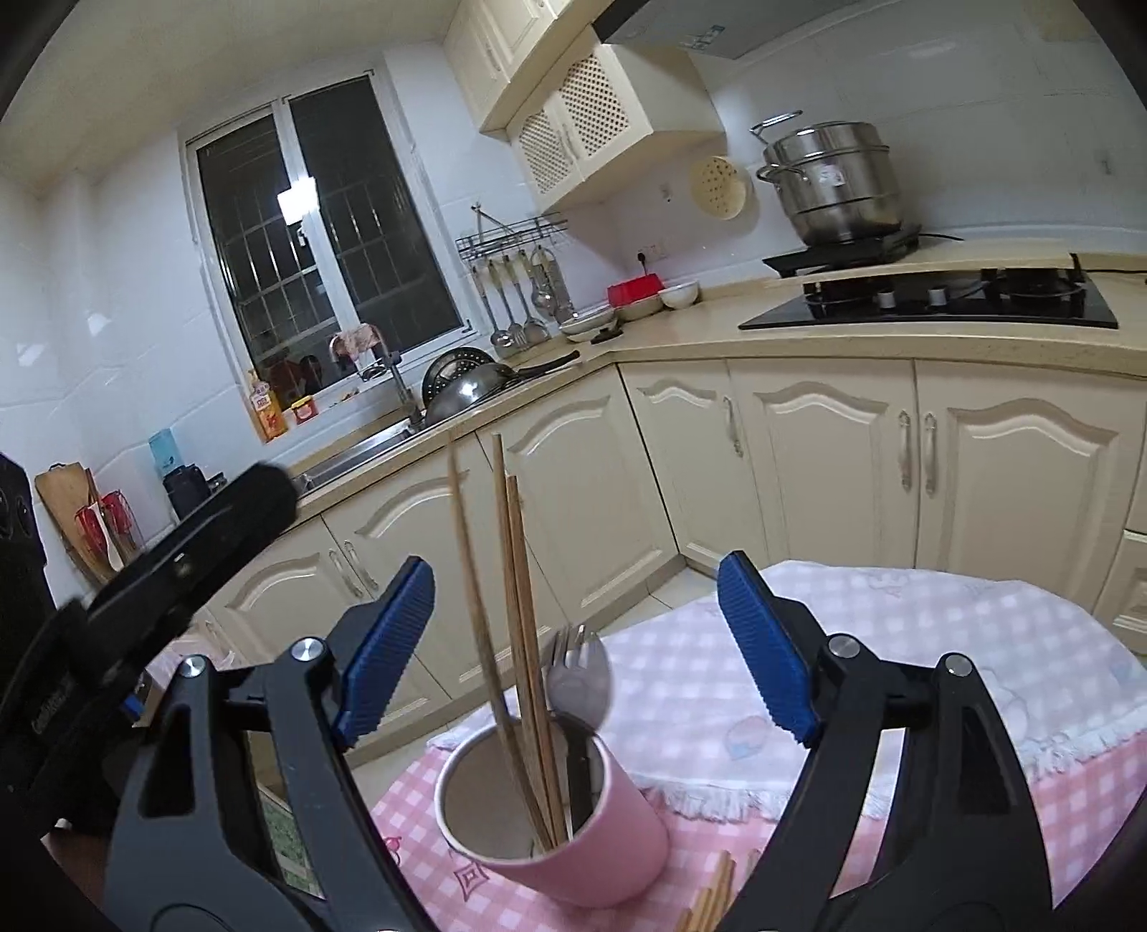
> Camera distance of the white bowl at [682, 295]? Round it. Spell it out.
one hundred fifty-two centimetres
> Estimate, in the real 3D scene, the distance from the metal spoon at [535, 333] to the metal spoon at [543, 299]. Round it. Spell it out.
fourteen centimetres
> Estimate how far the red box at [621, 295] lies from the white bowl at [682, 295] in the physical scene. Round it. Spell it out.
twenty-five centimetres
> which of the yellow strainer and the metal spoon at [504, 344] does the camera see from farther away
the metal spoon
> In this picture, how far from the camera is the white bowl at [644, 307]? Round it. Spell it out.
one hundred sixty centimetres
